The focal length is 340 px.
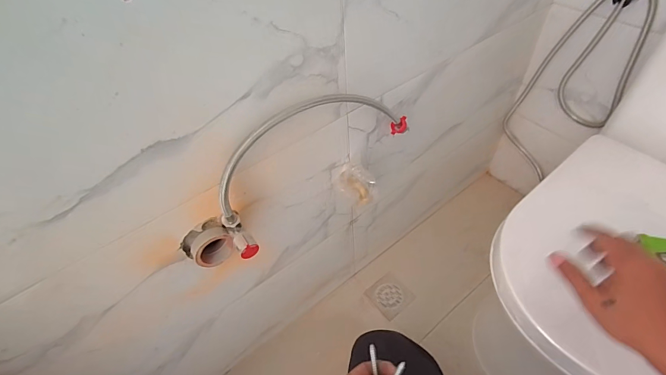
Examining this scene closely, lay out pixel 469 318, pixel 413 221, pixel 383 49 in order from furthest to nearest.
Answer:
pixel 413 221, pixel 469 318, pixel 383 49

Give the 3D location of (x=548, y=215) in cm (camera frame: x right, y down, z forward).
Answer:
(37.5, 4.9, 59.6)

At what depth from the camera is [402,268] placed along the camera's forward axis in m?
1.003

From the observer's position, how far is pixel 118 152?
0.366 meters

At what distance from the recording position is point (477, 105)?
2.909 feet

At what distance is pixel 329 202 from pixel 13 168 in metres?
0.476

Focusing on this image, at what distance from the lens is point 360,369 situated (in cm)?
41.1

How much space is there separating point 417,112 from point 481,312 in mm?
564

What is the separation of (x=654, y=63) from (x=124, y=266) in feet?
3.069

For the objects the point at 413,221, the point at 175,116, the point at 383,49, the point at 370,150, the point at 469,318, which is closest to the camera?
the point at 175,116

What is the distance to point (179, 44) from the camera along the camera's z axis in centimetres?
34.3

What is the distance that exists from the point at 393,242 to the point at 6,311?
85.3 centimetres

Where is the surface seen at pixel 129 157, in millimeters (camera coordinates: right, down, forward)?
(-224, -33, 378)

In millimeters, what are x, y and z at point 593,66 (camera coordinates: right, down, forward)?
(620, -286, 815)

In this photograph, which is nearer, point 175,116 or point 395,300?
point 175,116

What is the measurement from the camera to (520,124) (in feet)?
3.373

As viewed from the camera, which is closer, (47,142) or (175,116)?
(47,142)

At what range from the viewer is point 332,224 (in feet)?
2.456

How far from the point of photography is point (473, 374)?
78.5cm

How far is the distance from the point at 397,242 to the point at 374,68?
0.636m

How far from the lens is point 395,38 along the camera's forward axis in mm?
539

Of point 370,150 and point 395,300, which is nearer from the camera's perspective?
point 370,150

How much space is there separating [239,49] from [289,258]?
0.449m
